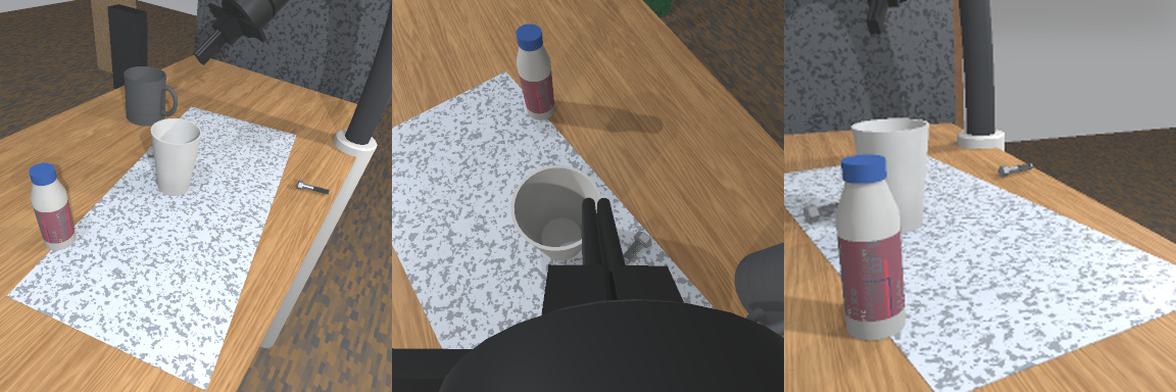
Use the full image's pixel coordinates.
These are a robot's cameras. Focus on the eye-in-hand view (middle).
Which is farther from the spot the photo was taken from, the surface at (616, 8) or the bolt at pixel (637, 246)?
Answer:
The surface at (616, 8) is more distant.
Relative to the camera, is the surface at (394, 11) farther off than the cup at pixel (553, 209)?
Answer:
yes
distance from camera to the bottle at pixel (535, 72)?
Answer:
Roughly 0.33 m from the viewpoint.
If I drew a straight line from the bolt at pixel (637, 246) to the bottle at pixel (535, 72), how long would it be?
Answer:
roughly 0.25 m
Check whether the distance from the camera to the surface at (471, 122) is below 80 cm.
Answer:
yes
